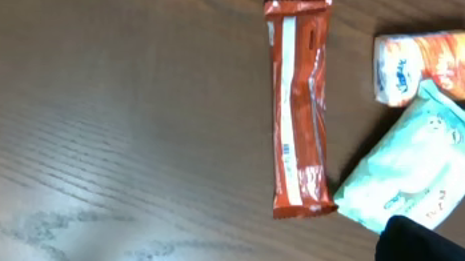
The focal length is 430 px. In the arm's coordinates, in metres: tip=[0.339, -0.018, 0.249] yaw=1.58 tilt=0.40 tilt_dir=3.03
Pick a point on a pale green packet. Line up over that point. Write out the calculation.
Pale green packet: pixel (411, 179)
Spot straight below the gripper: (151, 107)
Offset right in the image ≈ 0.196 m
Offset up in the image ≈ -0.049 m
Image right, in the arm's axes = (cos(yaw), sin(yaw)) = (cos(1.58), sin(1.58)) = (-0.009, 1.000)
Image up, in the arm's axes = (-sin(yaw), cos(yaw)) = (-1.000, -0.009)
Move = offset right × image right + offset up × image up = 0.196 × (-0.009, 1.000) + (-0.049) × (-1.000, -0.009) = (0.047, 0.196) m
Target = tip + move = (0.339, -0.018) + (0.047, 0.196) = (0.386, 0.178) m
Distance to move = √(0.047² + 0.196²) = 0.202 m
Lined up before moving (within 0.02 m)? 0.202 ≥ 0.02, so no
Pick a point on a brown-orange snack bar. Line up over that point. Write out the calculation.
Brown-orange snack bar: pixel (297, 17)
Spot straight below the gripper: (151, 107)
Offset right in the image ≈ 0.115 m
Offset up in the image ≈ 0.073 m
Image right, in the arm's axes = (cos(yaw), sin(yaw)) = (cos(1.58), sin(1.58)) = (-0.009, 1.000)
Image up, in the arm's axes = (-sin(yaw), cos(yaw)) = (-1.000, -0.009)
Move = offset right × image right + offset up × image up = 0.115 × (-0.009, 1.000) + 0.073 × (-1.000, -0.009) = (-0.074, 0.114) m
Target = tip + move = (0.339, -0.018) + (-0.074, 0.114) = (0.265, 0.096) m
Distance to move = √((-0.074)² + 0.114²) = 0.136 m
Lined up before moving (within 0.02 m)? 0.136 ≥ 0.02, so no
